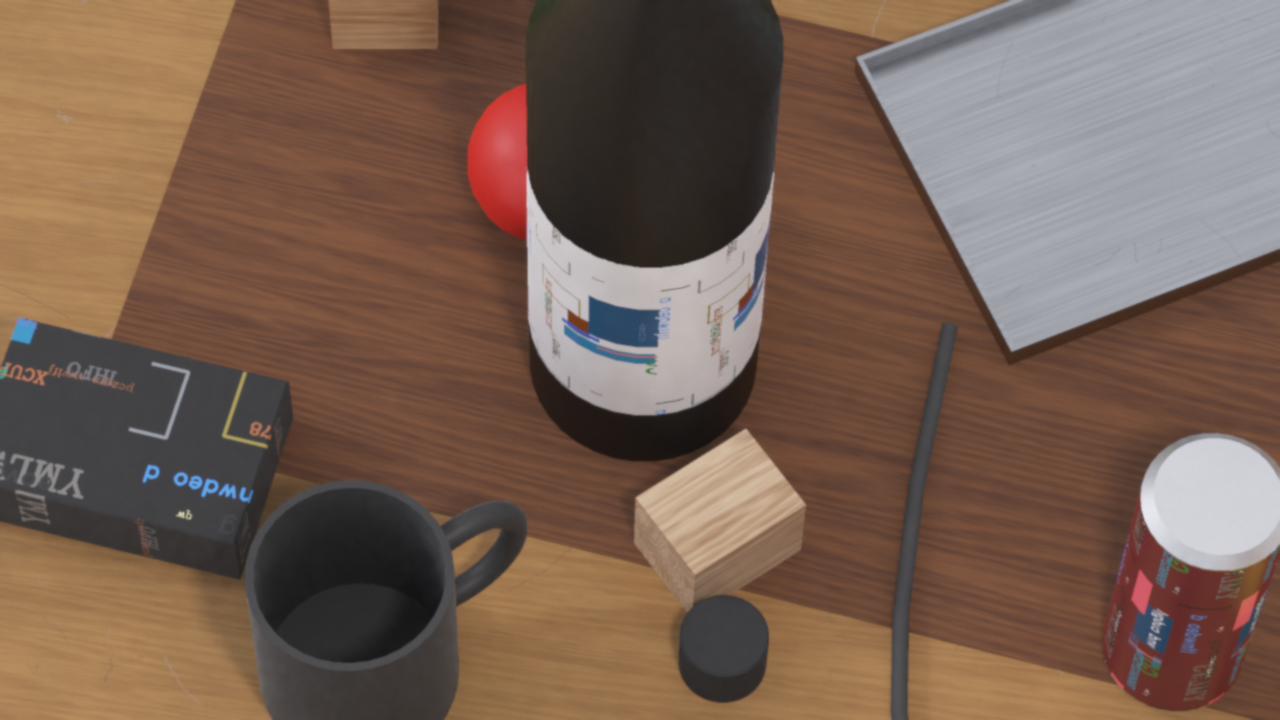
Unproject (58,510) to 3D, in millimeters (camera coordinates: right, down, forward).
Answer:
(-217, 56, 1674)

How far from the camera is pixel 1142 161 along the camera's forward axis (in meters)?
1.775

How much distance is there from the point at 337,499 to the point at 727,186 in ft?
0.634

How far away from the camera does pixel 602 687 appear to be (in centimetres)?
167.1

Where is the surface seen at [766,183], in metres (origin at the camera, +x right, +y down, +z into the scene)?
(0.044, -0.062, 1.577)

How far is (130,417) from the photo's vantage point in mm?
1683

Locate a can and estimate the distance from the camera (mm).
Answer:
(1194, 572), 1559 mm

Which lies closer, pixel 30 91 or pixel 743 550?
pixel 743 550

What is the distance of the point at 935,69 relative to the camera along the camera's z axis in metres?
1.793

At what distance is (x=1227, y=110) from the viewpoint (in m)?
1.786

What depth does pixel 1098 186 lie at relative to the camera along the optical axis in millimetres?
1769

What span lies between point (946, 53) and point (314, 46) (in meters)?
0.253

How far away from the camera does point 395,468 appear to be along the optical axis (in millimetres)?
1711

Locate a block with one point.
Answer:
[719, 521]

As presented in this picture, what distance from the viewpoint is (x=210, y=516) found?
65.54 inches

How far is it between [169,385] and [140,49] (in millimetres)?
172

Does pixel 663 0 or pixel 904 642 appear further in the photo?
pixel 904 642

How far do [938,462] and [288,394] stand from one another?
249mm
